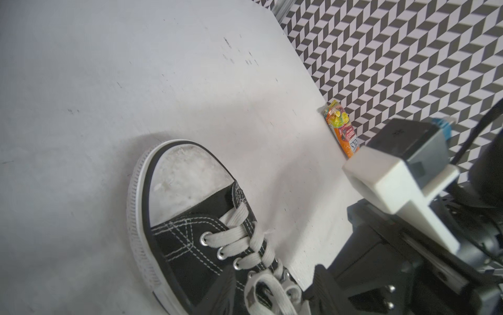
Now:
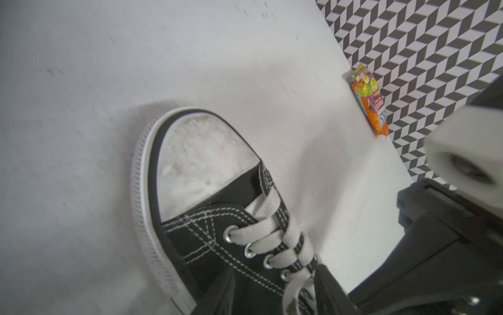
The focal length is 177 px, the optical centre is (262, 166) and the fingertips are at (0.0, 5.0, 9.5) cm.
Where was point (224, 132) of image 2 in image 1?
[205, 158]
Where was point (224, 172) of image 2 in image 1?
[203, 189]
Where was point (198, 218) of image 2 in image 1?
[179, 224]
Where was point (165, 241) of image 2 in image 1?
[152, 242]
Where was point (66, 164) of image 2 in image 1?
[76, 181]
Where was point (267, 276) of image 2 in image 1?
[236, 276]
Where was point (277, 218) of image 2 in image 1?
[245, 226]
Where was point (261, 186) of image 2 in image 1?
[233, 201]
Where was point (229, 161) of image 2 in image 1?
[208, 180]
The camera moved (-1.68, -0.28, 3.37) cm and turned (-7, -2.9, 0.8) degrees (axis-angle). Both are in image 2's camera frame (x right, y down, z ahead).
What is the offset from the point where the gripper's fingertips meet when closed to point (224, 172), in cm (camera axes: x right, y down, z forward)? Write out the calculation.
Same point in image 1: (203, 189)
Lens distortion: small, but non-square pixels can throw off triangulation
Depth: about 11.0 cm
Right of the camera = (x - centre x) * depth / focal length = (224 - 262) * 11.0 / 177 = -2.4 cm
Down from the camera = (y - centre y) * depth / focal length = (172 - 166) * 11.0 / 177 = 0.4 cm
Offset = (right, down, depth) - fingertips = (-2.4, 0.4, 11.0) - (0.0, 5.0, 9.5) = (-2.4, -4.6, 1.5) cm
Between the fingers? no
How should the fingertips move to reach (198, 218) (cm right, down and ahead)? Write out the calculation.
Same point in image 1: (179, 224)
Lens distortion: small
With the camera's turn undone = (179, 224) rotated by (7, 2.9, -0.8) degrees = (193, 201)
Parallax in y = 201 - 218 = -17 px
Pixels from centre = 201 - 166 = 35 px
Depth = (focal length * move down - pixels from centre * move ahead) / parallax = (177 * (-0.28) - 35 * 3.37) / (-17) = (-49.56 - 117.95) / (-17) = -167.51 / (-17) = 9.9 cm
Right of the camera: about -3.6 cm
Down from the camera: about 2.7 cm
Offset = (right, down, depth) - fingertips = (-3.6, 2.7, 9.9) - (0.0, 5.0, 9.5) = (-3.6, -2.3, 0.4) cm
Between the fingers? no
